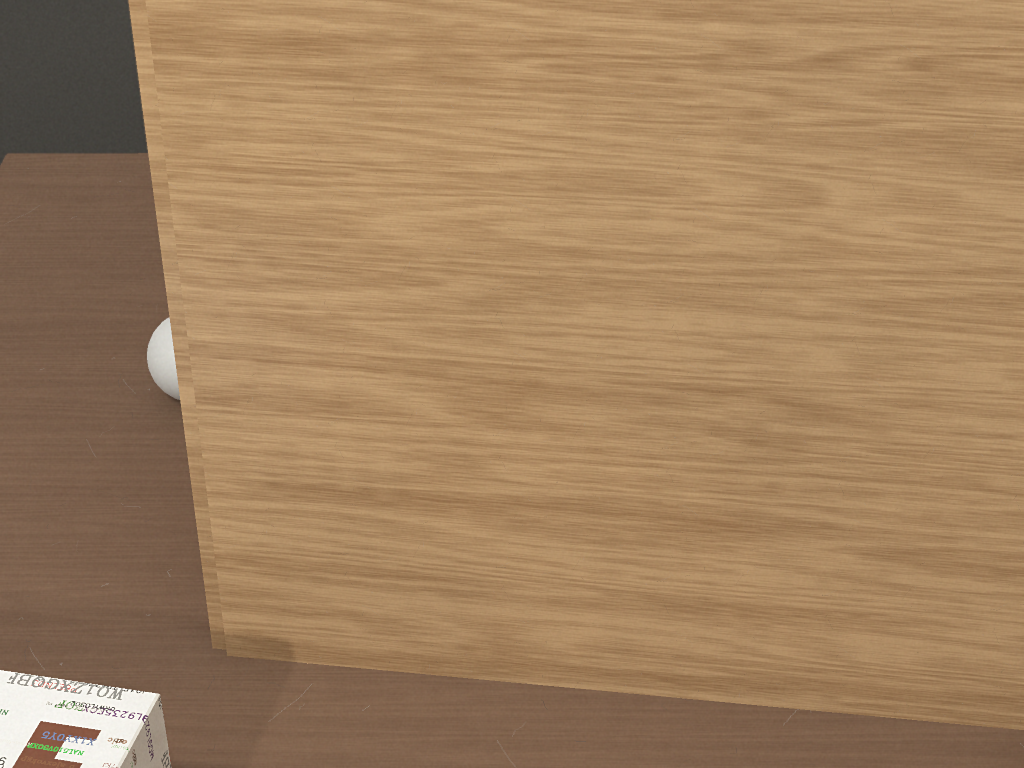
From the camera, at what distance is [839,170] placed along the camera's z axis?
0.62m

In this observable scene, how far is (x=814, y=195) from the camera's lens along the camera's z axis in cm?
62.2

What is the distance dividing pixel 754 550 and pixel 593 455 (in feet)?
0.23

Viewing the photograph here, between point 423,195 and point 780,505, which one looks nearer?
point 423,195

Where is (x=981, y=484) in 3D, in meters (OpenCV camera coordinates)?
(0.162, 0.035, 0.673)

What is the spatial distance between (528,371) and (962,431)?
149 millimetres

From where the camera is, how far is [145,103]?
64.4cm

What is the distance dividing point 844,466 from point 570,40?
0.18m

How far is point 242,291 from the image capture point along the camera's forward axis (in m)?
0.68

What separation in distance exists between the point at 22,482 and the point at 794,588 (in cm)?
36.0

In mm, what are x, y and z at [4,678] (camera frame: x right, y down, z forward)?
(-170, 99, 654)

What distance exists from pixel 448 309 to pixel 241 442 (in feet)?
0.33

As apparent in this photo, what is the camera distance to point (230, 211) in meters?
0.66

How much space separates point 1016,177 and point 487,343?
184 millimetres

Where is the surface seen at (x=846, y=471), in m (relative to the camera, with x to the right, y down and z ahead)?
(0.116, 0.030, 0.679)

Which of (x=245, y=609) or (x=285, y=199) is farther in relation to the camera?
(x=245, y=609)

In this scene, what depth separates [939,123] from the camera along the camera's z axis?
1.975 ft

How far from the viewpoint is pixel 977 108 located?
1.960 ft

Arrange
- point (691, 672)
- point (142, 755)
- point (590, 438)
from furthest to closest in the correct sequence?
point (691, 672), point (590, 438), point (142, 755)

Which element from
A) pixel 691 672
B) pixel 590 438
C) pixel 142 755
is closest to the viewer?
pixel 142 755

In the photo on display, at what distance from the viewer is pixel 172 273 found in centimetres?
68.0

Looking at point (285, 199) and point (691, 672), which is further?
point (691, 672)

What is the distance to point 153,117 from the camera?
25.46 inches
